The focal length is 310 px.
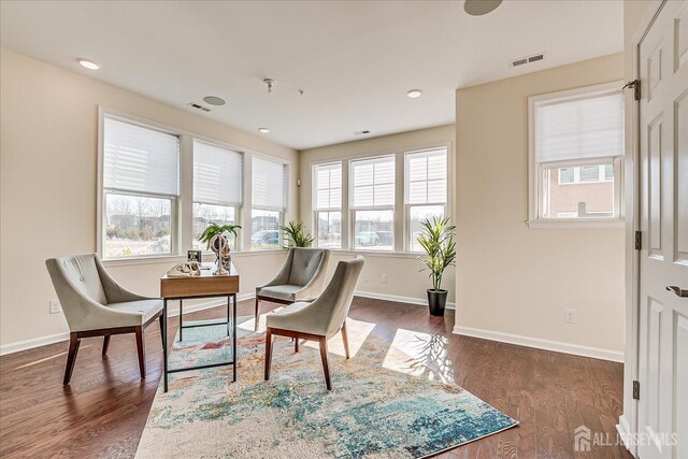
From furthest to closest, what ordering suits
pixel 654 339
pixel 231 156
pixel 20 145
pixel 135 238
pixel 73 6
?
pixel 231 156, pixel 135 238, pixel 20 145, pixel 73 6, pixel 654 339

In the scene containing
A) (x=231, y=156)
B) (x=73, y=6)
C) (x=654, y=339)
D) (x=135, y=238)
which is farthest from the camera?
(x=231, y=156)

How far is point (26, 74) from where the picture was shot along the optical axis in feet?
9.29

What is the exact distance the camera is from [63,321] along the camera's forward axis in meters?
3.11

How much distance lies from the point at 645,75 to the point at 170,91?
4.08m

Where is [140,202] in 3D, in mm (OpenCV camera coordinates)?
(-2466, -325, 3752)

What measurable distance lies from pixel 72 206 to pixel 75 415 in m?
2.19

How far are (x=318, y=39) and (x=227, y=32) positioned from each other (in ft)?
2.36

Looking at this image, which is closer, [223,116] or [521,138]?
[521,138]

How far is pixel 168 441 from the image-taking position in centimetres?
161

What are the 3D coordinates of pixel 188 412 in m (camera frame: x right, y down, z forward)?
(-0.94, 1.10, 1.87)

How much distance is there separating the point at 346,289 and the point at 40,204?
10.0 ft

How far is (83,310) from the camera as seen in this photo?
7.13 ft

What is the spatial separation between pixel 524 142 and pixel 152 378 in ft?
12.5

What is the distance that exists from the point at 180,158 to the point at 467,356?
409cm

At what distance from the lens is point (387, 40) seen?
100.0 inches

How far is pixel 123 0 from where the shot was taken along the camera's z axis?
2.09 m

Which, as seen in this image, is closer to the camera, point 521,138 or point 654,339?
point 654,339

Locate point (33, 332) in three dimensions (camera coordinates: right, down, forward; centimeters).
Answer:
(-291, 97, 290)

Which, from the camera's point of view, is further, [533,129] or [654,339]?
[533,129]

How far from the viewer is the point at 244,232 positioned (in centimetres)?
500

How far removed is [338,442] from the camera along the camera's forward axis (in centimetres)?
161

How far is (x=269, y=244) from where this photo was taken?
18.1ft
